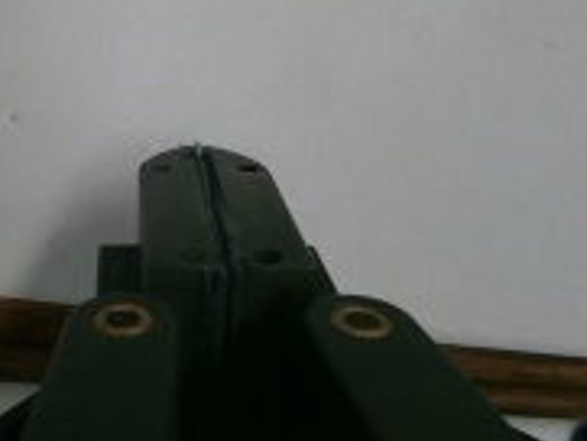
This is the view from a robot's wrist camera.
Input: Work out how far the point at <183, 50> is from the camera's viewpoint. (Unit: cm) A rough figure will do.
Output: Its depth is about 12 centimetres.
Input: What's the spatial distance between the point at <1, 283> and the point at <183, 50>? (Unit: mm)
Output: roughly 51 millimetres
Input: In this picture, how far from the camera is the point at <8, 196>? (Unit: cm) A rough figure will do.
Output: 10 centimetres.
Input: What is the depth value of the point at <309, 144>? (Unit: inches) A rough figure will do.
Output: Approximately 5 inches.
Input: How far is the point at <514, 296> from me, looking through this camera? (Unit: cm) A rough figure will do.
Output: 13 centimetres from the camera.
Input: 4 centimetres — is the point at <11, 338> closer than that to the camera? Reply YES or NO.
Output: NO.
